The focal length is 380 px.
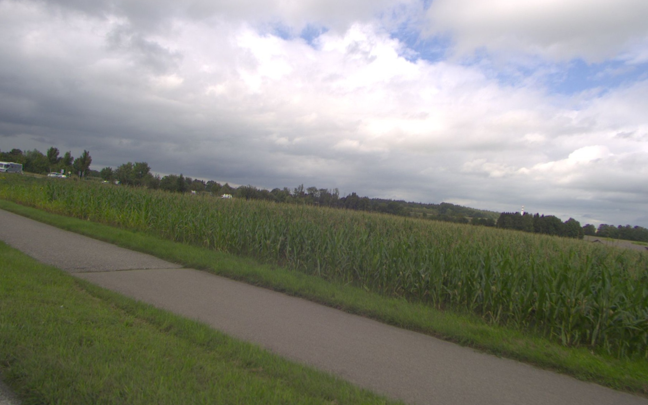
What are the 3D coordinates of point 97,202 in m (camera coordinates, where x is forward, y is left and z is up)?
(18.81, 11.30, -0.03)

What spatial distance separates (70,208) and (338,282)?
1449 cm

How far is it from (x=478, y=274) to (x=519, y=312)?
1083 millimetres

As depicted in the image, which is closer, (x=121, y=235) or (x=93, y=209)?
(x=121, y=235)

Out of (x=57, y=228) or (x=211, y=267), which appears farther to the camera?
(x=57, y=228)

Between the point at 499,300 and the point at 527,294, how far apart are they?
0.61m

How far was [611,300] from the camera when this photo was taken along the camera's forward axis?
681 cm

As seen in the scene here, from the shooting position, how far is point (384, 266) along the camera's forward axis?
914 cm

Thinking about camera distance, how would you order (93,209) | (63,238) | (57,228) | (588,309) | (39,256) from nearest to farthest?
(588,309) < (39,256) < (63,238) < (57,228) < (93,209)

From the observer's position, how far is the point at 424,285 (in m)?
8.52

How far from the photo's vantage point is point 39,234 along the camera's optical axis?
11.9 meters

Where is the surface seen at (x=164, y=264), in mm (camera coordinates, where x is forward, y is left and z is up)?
(9765, 4145, -1554)

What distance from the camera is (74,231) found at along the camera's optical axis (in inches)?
529

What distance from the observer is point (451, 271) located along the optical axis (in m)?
9.90

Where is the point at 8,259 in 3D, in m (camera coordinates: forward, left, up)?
(7.17, 6.03, -1.04)

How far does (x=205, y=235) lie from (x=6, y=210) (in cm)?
1148

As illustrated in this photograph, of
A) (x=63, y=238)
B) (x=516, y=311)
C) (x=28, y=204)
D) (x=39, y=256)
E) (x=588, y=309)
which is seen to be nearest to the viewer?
(x=588, y=309)

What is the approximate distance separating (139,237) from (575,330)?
12.1 metres

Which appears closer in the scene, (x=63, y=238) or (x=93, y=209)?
(x=63, y=238)

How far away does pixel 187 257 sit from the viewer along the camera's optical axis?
34.0 ft

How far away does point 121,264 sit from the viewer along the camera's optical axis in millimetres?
8911

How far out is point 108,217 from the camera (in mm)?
15428

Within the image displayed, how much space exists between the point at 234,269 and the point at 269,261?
1506 millimetres
